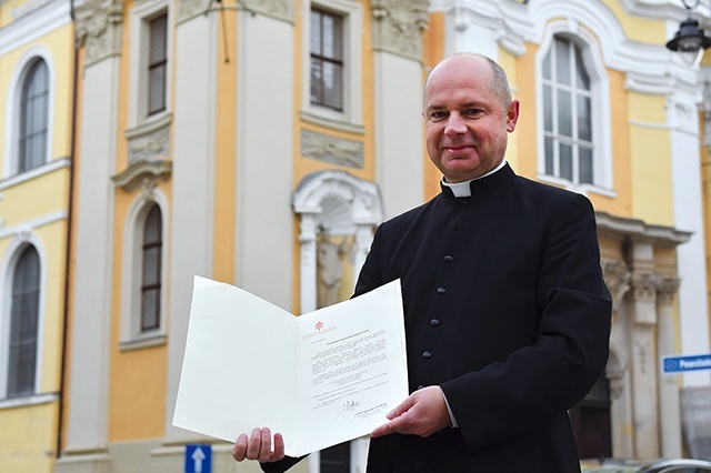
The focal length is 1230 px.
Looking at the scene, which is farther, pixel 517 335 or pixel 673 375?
pixel 673 375

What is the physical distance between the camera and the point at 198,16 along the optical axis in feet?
59.7

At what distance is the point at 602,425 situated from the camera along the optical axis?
22.5m

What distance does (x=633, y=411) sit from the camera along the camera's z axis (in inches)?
880

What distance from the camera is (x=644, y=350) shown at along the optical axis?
74.6 feet

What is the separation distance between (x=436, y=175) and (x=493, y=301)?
16691mm

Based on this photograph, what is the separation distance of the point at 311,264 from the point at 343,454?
111 inches

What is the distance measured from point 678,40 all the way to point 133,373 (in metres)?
9.30

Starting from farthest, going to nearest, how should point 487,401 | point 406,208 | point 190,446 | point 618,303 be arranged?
point 618,303 → point 406,208 → point 190,446 → point 487,401

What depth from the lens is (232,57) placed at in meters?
17.8

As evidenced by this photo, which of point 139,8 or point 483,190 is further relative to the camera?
point 139,8

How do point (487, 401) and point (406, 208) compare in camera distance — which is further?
point (406, 208)

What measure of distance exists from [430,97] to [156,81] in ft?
55.2

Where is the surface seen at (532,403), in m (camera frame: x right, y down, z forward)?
(0.42, 0.40, 2.93)

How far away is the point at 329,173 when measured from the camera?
18.2 metres

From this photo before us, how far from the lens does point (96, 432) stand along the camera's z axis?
18.8 meters

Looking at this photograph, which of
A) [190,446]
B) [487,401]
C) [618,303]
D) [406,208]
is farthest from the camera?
[618,303]

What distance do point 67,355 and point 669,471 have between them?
10.8 meters

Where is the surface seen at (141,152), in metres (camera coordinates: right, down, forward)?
(-3.31, -1.30, 19.05)

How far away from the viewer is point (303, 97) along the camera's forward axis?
60.6 ft

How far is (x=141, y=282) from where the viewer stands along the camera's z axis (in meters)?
19.2

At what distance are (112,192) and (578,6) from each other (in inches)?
371

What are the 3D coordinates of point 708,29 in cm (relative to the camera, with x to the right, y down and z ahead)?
(716, -421, 2497)
